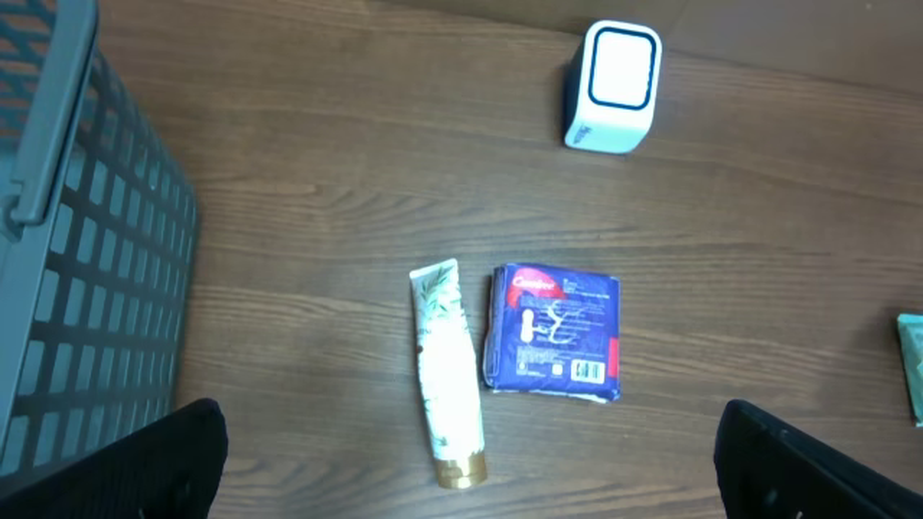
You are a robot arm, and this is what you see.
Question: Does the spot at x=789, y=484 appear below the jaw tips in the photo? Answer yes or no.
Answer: Yes.

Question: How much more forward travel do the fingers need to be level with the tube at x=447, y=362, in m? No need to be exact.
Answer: To be level with the tube at x=447, y=362, the gripper must still advance 0.28m.

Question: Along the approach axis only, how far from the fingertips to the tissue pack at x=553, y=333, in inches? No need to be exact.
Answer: Moving straight along its axis, the tool tip reaches the level of the tissue pack at x=553, y=333 after 12in.

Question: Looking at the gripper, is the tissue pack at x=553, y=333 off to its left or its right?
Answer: For alignment with the tissue pack at x=553, y=333, the direction of travel is right.

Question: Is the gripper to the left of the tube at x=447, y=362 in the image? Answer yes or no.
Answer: No.

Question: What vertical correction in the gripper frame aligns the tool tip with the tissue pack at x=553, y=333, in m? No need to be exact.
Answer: The up/down offset of the tissue pack at x=553, y=333 from the tool axis, in the gripper's own frame, is 0.19m down.

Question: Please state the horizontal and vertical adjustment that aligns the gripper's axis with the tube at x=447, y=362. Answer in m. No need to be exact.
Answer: To center the tube at x=447, y=362 on the tool axis, the gripper moves 0.02m left and 0.21m down.

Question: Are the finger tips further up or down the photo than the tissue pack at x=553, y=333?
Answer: In the photo, the finger tips appear further down.

